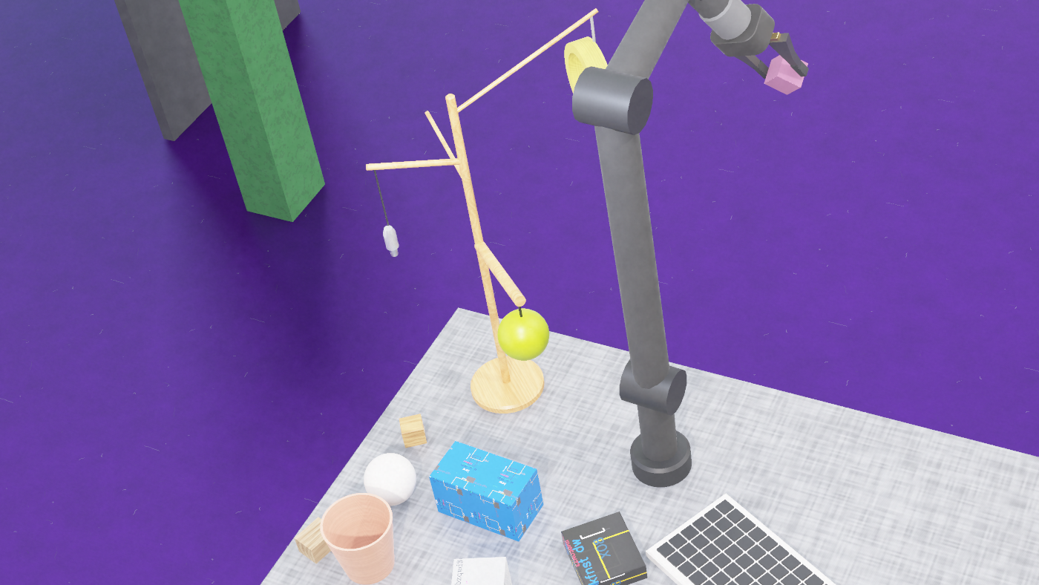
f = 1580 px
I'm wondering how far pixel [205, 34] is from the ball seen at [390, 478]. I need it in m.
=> 1.65 m.
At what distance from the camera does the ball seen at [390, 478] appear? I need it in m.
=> 1.97 m.
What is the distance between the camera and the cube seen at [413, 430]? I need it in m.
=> 2.06 m.
